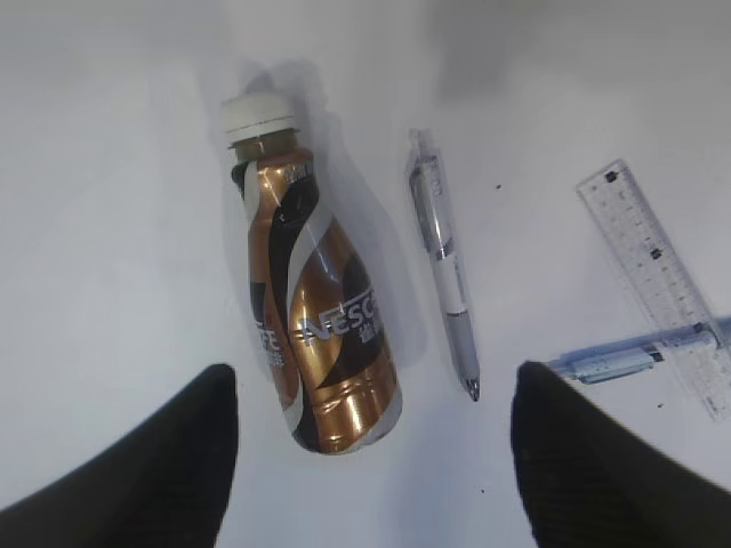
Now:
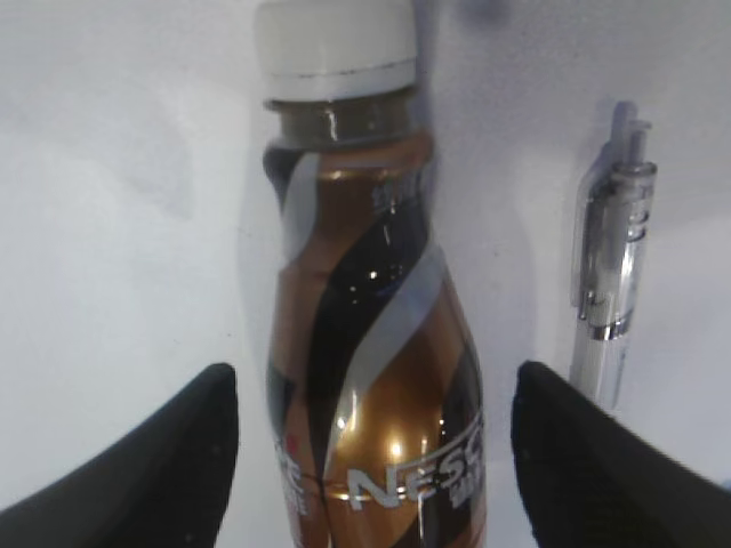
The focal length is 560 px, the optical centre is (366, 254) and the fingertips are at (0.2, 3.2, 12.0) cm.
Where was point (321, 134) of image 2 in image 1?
[257, 152]
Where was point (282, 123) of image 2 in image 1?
[237, 154]
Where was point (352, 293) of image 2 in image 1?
[283, 222]
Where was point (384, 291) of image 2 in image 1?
[300, 221]
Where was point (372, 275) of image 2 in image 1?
[293, 214]
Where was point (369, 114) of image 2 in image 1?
[278, 140]
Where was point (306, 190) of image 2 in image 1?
[253, 179]
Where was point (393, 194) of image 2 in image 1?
[295, 174]
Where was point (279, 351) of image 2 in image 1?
[253, 270]
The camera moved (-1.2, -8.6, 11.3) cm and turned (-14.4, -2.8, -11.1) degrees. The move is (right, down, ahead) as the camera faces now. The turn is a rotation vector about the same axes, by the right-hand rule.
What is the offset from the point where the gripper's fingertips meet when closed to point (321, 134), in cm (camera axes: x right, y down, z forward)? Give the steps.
Match in image 1: (257, 152)
Lens distortion: small
Without the rotation = (257, 152) rotated by (14.4, 2.8, 11.1) degrees = (315, -20)
Parallax in y = -20 - 134 = -154 px
Pixels from centre = -20 - 254 = -274 px
Depth = (focal length · move down - pixels from centre · move ahead) / parallax = (560 · (-8.6) - (-274) · 11.3) / (-154) = (-4816 - (-3096.2)) / (-154) = -1719.8 / (-154) = 11.2 cm
Right of the camera = (x - centre x) · depth / focal length = (321 - 366) · 11.2 / 560 = -0.9 cm
Down from the camera = (y - centre y) · depth / focal length = (134 - 254) · 11.2 / 560 = -2.4 cm
From the fingertips = (right, down, depth) - fingertips = (-0.9, -2.4, 11.2) - (0.2, 3.2, 12.0) = (-1.1, -5.6, -0.8) cm
Between the fingers? no
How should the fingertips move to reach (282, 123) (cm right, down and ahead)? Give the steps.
Match in image 1: (237, 154)
Lens distortion: small
Without the rotation = (237, 154) rotated by (14.4, 2.8, 11.1) degrees = (293, -22)
Parallax in y = -22 - 123 = -145 px
Pixels from centre = -22 - 254 = -276 px
Depth = (focal length · move down - pixels from centre · move ahead) / parallax = (560 · (-8.6) - (-276) · 11.3) / (-145) = (-4816 - (-3118.8)) / (-145) = -1697.2 / (-145) = 11.7 cm
Right of the camera = (x - centre x) · depth / focal length = (282 - 366) · 11.7 / 560 = -1.8 cm
Down from the camera = (y - centre y) · depth / focal length = (123 - 254) · 11.7 / 560 = -2.7 cm
From the fingertips = (right, down, depth) - fingertips = (-1.8, -2.7, 11.7) - (0.2, 3.2, 12.0) = (-2.0, -5.9, -0.3) cm
Between the fingers? no
